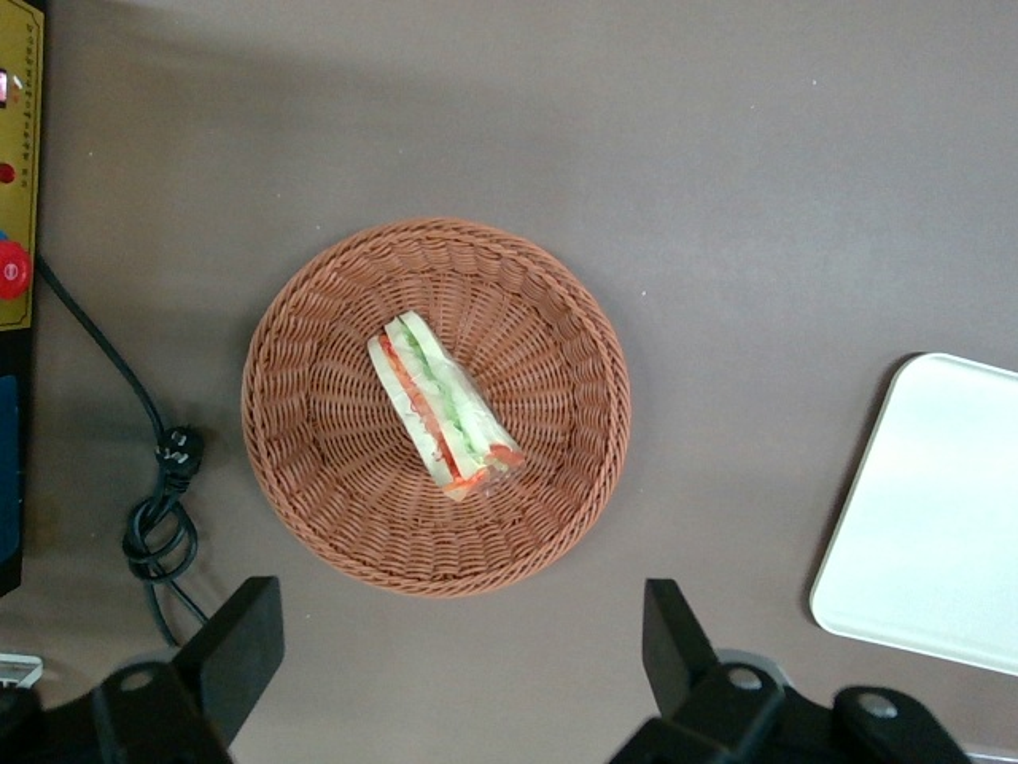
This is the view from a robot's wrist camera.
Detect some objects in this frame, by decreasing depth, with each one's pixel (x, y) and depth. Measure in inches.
1. white plastic tray: [921, 556], 21.8 in
2. brown wicker basket: [326, 448], 20.2 in
3. wrapped sandwich: [458, 440], 16.1 in

